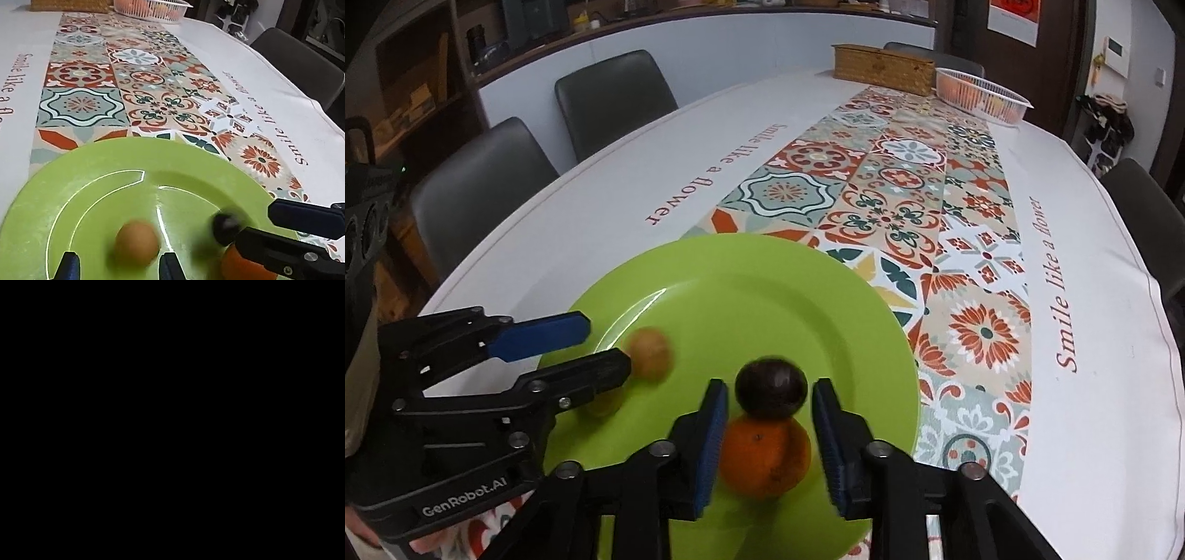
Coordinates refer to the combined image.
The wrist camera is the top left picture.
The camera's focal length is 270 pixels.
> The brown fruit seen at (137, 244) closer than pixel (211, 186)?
Yes.
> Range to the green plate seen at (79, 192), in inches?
Around 7.1 in.
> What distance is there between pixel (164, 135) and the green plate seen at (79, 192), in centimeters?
Around 13.2 cm.
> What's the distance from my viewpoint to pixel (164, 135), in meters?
Around 0.292 m.
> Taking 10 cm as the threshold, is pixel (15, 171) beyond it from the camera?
Yes.
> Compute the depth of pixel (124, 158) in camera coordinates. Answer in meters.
Around 0.218 m.
